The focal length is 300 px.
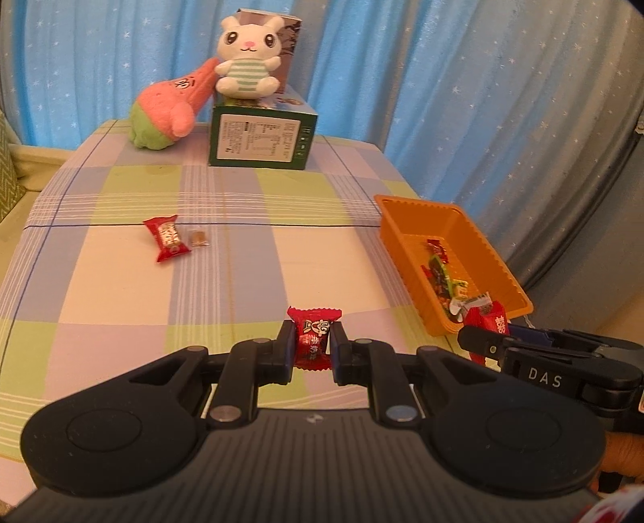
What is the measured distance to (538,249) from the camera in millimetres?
1124

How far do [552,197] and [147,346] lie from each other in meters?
1.308

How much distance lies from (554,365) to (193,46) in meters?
1.022

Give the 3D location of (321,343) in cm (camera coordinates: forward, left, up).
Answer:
(13.8, -0.3, -4.2)

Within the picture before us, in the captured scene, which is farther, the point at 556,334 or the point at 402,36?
the point at 402,36

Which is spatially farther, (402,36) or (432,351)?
(402,36)

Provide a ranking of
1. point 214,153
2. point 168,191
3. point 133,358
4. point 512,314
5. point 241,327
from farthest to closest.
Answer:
point 214,153, point 168,191, point 512,314, point 241,327, point 133,358

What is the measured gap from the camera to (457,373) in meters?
0.082

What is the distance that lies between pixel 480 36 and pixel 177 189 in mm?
919

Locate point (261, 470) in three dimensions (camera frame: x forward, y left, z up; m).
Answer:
(0.043, 0.009, -0.039)

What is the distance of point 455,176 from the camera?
38.95 inches

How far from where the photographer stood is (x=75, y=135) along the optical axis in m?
0.862

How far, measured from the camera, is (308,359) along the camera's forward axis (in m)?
0.137

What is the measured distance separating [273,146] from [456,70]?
0.647 m

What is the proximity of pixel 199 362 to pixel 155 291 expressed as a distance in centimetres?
29.2

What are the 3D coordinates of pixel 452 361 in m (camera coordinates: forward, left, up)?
(0.085, -0.044, -0.034)

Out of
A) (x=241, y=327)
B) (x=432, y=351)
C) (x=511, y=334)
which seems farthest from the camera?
(x=241, y=327)

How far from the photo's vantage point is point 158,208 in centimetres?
42.9

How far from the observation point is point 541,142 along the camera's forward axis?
825 millimetres

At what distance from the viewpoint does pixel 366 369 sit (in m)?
0.095

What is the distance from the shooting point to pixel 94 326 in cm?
27.1

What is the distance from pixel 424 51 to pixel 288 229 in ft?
2.283

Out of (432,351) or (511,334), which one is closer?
(432,351)
